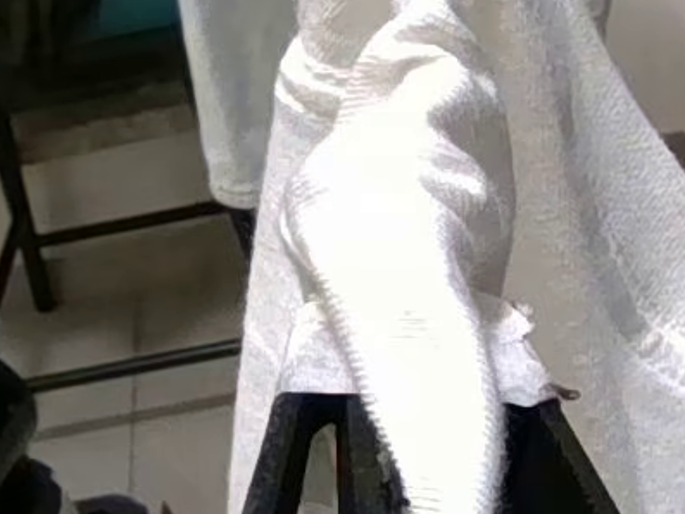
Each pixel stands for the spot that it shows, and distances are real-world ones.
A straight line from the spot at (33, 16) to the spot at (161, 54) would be 0.14 meters long.
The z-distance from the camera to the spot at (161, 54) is 1.18 meters.
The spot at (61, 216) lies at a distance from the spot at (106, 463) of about 0.60 meters.
